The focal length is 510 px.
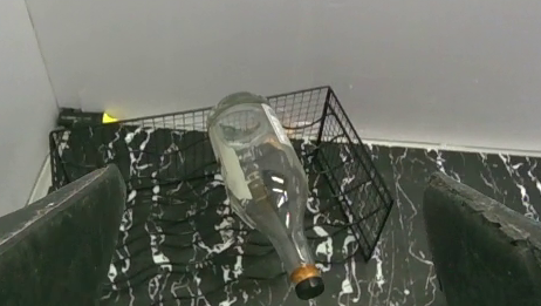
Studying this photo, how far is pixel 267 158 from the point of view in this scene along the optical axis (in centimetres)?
57.7

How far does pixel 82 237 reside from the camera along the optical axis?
123mm

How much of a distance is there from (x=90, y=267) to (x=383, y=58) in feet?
2.209

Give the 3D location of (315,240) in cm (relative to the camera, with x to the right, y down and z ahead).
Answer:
(6.3, 12.1, 71.5)

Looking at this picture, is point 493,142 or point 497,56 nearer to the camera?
point 497,56

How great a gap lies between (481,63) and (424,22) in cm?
12.4

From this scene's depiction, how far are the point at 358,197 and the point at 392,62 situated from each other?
0.209 metres

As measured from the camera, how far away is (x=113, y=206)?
14.5 cm

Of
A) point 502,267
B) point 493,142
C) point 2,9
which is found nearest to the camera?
point 502,267

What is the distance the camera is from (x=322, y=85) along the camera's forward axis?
0.787m

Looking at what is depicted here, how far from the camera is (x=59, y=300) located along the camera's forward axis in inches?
4.40

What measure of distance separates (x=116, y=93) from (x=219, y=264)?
1.072 ft

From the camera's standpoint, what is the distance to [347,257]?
70.3 cm

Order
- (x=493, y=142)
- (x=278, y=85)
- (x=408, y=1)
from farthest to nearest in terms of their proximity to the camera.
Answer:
(x=493, y=142), (x=278, y=85), (x=408, y=1)

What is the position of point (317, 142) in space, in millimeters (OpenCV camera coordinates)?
(77, -18, 823)

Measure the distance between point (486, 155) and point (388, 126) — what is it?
0.172 m

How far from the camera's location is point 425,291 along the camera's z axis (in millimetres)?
682

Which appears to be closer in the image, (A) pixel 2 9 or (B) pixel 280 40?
(A) pixel 2 9

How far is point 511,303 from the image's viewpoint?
0.313 feet

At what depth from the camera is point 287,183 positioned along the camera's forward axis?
1.864 feet

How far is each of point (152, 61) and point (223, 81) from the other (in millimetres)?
110

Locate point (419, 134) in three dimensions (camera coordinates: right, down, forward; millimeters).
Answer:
(253, -32, 854)

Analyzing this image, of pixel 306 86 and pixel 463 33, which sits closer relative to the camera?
pixel 463 33
